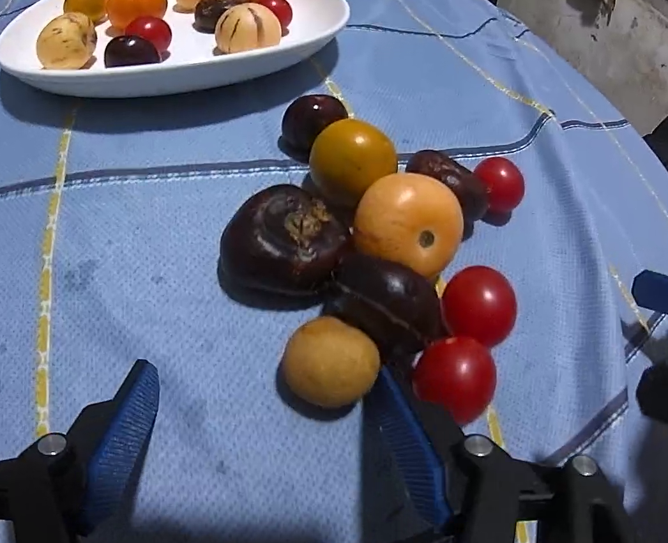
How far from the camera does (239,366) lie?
126 mm

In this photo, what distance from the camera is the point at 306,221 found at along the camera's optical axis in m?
0.137

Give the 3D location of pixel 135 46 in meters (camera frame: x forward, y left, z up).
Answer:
(0.164, 0.100, 0.121)

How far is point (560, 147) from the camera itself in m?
0.221

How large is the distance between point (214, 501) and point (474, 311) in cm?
10.6

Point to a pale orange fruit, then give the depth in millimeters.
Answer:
[409,223], 134 millimeters

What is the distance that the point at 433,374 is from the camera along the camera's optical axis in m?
0.117

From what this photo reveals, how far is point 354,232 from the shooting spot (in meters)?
0.143

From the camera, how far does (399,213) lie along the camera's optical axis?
134 mm

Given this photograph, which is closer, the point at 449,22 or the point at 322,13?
the point at 322,13

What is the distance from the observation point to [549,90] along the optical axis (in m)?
0.310

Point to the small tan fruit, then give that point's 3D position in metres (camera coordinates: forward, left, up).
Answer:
(329, 361), at (0.109, 0.001, -0.026)

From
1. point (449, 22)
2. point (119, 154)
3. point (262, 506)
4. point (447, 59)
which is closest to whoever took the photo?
point (262, 506)

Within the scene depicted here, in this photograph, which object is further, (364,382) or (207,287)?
(207,287)

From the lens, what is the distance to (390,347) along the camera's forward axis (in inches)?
4.55

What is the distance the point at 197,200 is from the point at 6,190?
101mm

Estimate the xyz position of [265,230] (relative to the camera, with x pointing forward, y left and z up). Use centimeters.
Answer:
(13.0, 2.3, 1.4)

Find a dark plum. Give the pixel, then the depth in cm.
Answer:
(312, 117), 16.8 cm

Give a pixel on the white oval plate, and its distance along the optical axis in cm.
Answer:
(271, 66), 18.9 cm

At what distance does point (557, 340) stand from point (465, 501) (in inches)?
4.88

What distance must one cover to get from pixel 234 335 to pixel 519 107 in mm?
268
